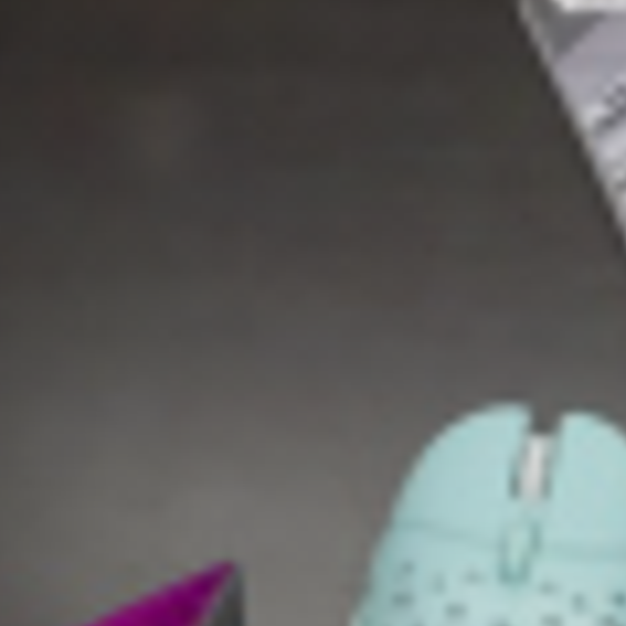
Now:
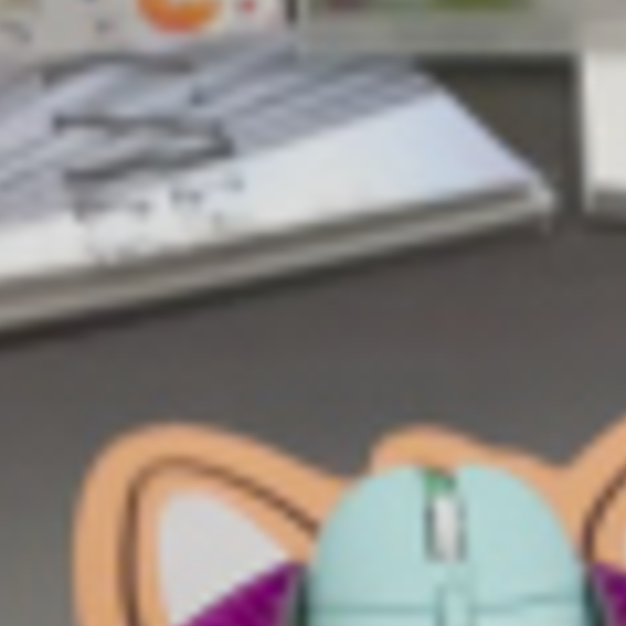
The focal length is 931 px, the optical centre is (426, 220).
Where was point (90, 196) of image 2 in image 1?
out of view
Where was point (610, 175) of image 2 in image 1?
out of view
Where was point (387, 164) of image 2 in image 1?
out of view
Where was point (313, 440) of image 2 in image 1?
out of view
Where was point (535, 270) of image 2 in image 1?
out of view
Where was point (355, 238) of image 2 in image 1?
out of view
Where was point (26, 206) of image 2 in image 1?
out of view
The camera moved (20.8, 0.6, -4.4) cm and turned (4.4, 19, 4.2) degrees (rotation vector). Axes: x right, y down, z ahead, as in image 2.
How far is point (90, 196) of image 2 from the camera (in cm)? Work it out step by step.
In image 1: out of view, so can't triangulate
Depth ≈ 38.6 cm
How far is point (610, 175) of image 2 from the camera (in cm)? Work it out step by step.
In image 1: out of view, so can't triangulate
Depth ≈ 42.0 cm
